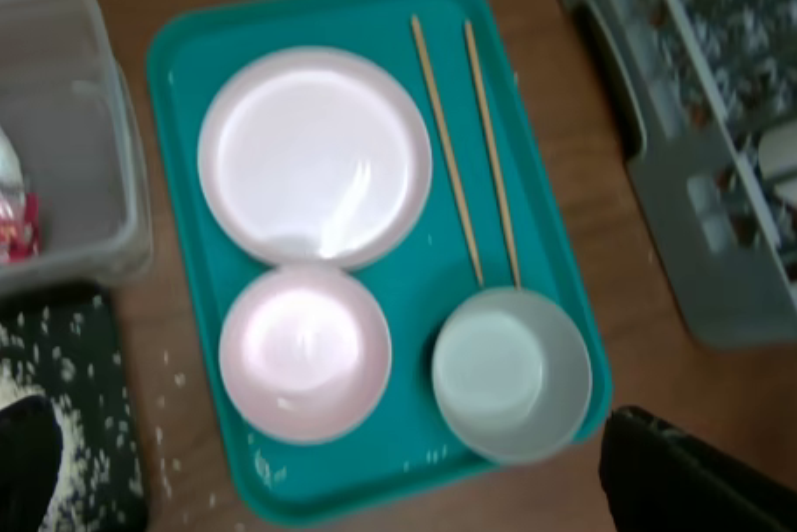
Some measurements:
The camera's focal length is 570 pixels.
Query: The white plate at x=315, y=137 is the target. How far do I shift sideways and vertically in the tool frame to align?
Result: 1.5 cm to the left, 6.7 cm down.
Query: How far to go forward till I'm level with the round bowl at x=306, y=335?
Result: ~28.0 cm.
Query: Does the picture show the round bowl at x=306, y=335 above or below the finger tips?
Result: Above.
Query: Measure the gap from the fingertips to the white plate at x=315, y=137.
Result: ~39.1 cm.
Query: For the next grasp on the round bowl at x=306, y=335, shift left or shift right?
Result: Left.
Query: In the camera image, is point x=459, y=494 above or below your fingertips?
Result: Below.
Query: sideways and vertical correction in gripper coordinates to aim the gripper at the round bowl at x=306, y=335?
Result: 2.0 cm to the left, 18.9 cm down.
